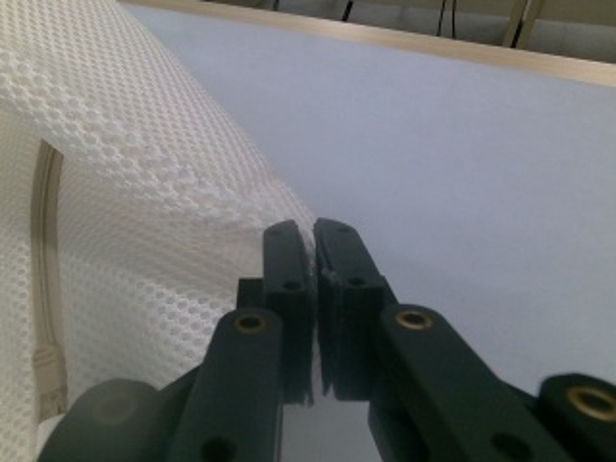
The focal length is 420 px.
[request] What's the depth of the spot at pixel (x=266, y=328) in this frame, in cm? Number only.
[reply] 6.8
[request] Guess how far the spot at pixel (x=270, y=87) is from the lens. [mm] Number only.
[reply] 296
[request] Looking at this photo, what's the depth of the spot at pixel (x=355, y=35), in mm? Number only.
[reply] 341
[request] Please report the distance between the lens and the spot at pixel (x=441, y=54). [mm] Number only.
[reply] 315
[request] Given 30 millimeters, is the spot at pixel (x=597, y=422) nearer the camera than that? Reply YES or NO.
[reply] NO
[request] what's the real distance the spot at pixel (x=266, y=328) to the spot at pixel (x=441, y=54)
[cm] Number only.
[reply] 30.4
